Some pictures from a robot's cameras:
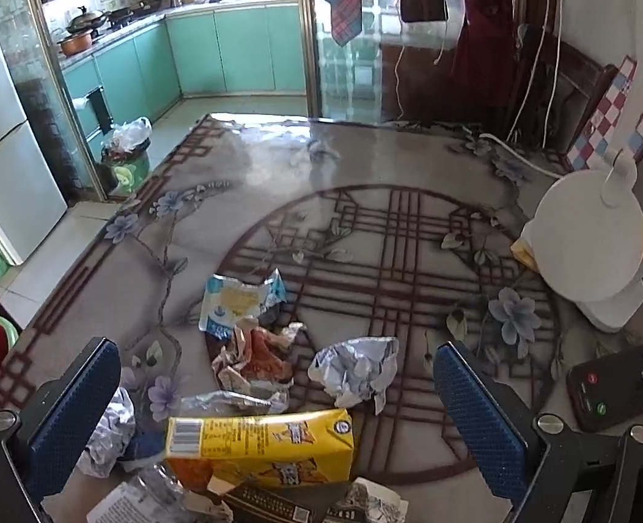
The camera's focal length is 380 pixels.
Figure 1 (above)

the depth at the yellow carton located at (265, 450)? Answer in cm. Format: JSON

{"answer_cm": 23.0}

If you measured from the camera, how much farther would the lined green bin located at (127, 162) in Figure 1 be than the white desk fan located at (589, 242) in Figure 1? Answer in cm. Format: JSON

{"answer_cm": 133.4}

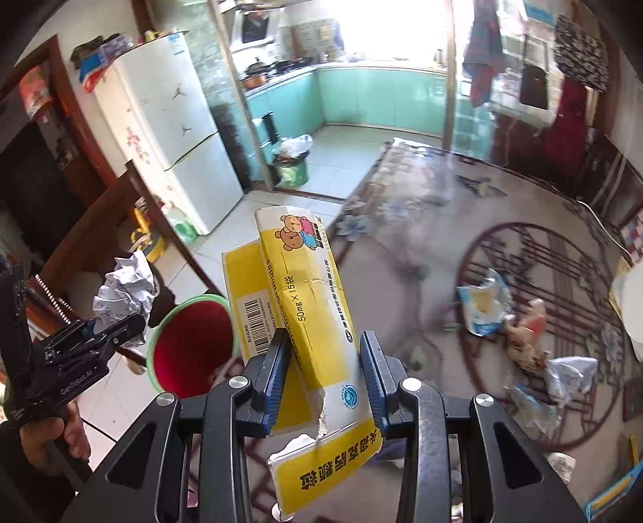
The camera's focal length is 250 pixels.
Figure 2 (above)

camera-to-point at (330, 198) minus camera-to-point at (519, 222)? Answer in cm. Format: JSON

{"answer_cm": 129.2}

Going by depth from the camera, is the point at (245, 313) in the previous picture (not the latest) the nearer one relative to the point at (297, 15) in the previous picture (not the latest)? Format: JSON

{"answer": true}

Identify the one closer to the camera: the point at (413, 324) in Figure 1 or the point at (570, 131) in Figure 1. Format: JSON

{"answer": "point at (413, 324) in Figure 1"}

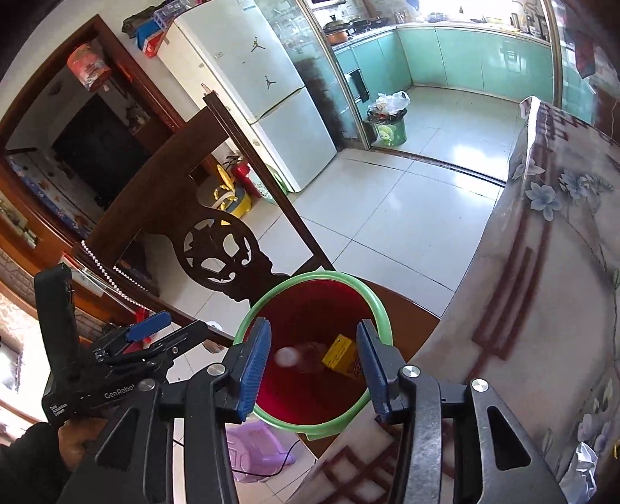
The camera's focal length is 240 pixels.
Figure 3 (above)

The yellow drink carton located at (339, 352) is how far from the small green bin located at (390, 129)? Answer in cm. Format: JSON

{"answer_cm": 154.3}

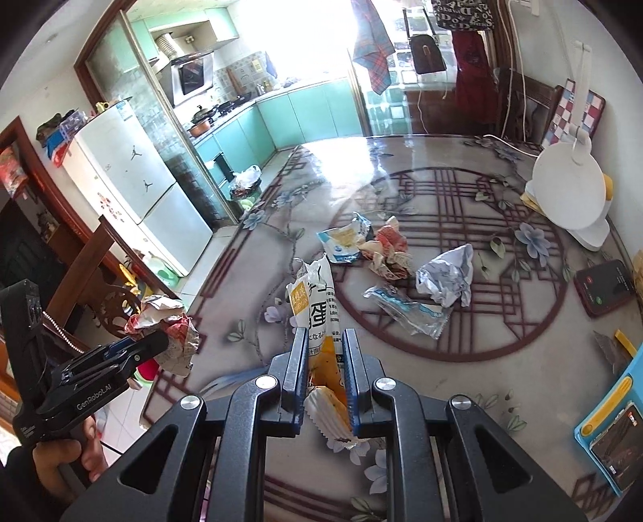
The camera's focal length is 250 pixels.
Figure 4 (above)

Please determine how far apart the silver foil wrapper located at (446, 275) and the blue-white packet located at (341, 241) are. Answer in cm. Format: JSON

{"answer_cm": 18.6}

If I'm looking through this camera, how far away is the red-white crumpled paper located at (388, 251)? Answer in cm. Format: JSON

{"answer_cm": 32.1}

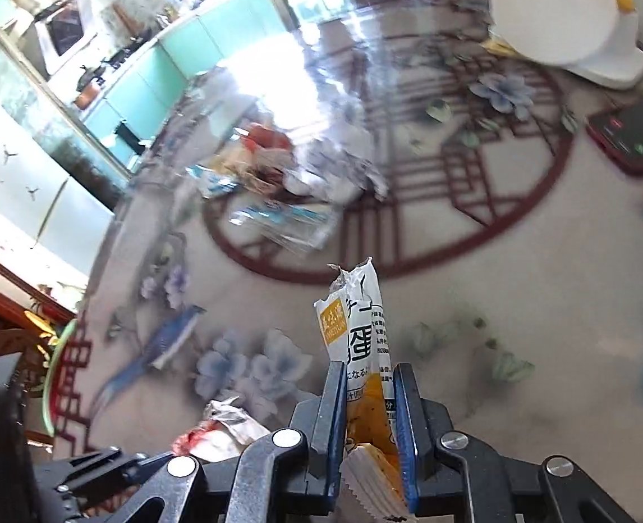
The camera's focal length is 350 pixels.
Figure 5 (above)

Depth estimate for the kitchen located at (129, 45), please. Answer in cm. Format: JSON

{"answer_cm": 220.9}

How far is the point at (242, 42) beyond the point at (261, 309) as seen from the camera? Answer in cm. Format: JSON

{"answer_cm": 204.3}

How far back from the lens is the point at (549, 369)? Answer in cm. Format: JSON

{"answer_cm": 17.4}

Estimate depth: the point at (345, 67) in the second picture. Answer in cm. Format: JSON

{"answer_cm": 188.7}

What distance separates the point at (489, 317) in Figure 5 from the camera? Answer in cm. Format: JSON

{"answer_cm": 20.8}

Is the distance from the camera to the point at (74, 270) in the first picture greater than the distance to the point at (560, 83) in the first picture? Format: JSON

{"answer": false}

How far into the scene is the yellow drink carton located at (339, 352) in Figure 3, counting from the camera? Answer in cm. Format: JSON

{"answer_cm": 35.4}

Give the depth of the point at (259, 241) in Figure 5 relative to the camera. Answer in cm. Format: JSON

{"answer_cm": 33.3}

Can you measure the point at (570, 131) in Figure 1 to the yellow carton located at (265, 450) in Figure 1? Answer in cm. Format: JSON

{"answer_cm": 86.5}

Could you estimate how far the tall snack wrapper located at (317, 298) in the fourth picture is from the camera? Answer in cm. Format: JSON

{"answer_cm": 12.8}

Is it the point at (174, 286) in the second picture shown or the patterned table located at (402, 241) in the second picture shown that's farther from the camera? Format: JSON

{"answer": "point at (174, 286) in the second picture shown"}

